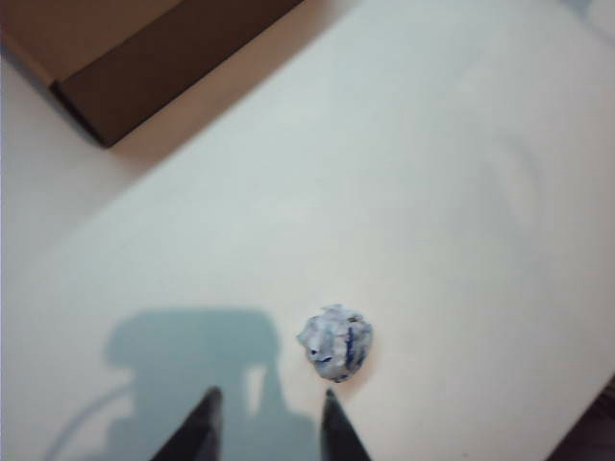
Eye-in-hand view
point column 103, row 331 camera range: 23.9 cm
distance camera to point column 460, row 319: 25.1 cm
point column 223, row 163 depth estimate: 27.4 cm
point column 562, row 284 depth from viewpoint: 26.0 cm
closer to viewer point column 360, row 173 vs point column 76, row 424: point column 76, row 424
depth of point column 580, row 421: 23.6 cm
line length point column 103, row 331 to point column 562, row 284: 26.4 cm
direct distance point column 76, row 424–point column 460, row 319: 21.3 cm
